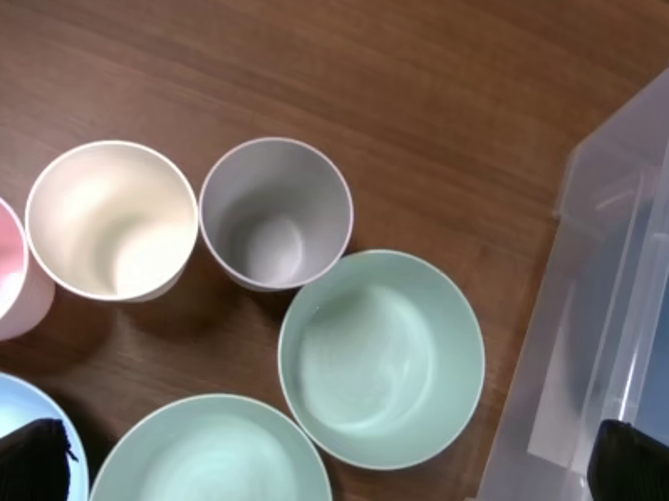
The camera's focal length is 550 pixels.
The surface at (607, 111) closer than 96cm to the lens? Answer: Yes
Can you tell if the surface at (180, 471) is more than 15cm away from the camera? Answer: Yes
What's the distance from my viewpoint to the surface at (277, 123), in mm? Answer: Roughly 372mm
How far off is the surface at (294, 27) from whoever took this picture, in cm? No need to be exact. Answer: Roughly 39cm
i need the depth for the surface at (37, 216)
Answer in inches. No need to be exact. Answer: Roughly 10in
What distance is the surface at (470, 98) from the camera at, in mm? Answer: Roughly 407mm
